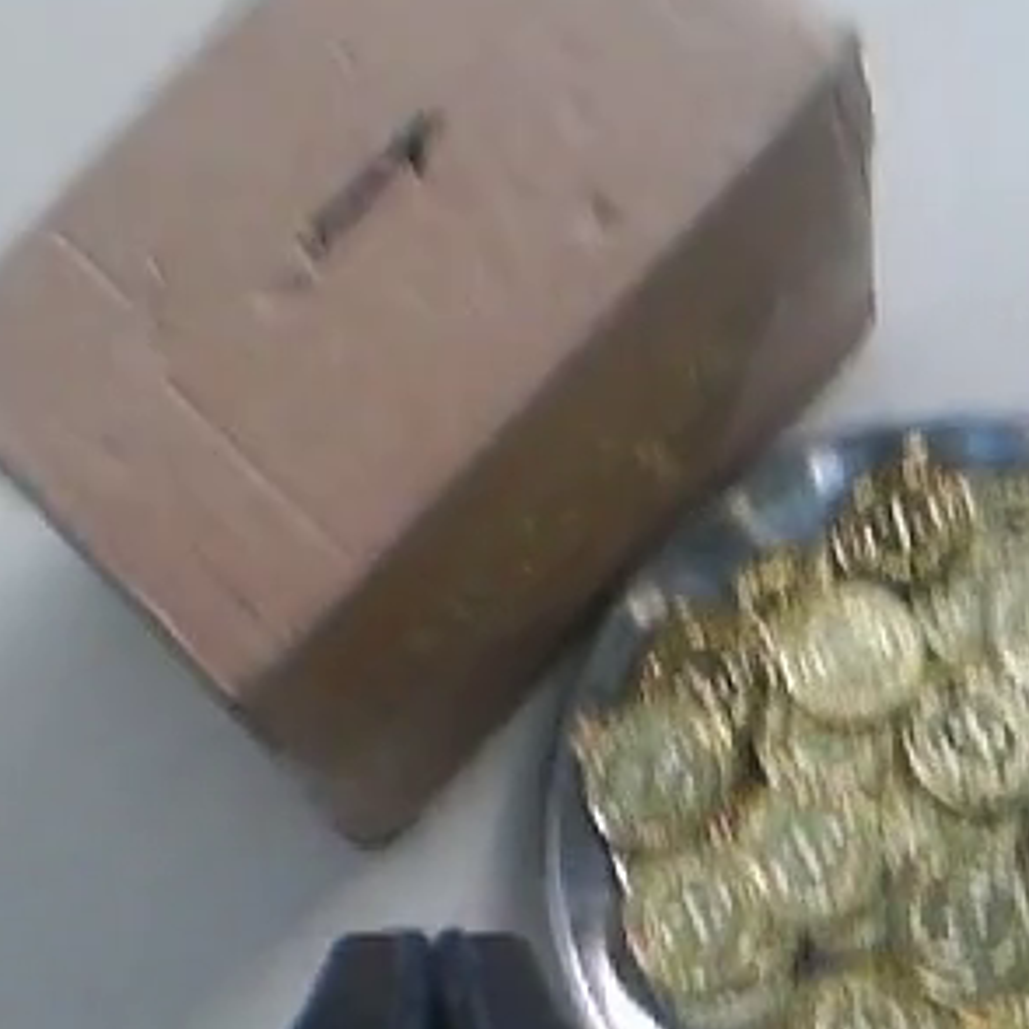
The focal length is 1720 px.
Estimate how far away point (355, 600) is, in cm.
36.1
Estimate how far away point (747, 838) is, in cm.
41.1
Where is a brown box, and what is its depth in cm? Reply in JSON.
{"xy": [481, 243], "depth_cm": 38.0}
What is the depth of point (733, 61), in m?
0.378
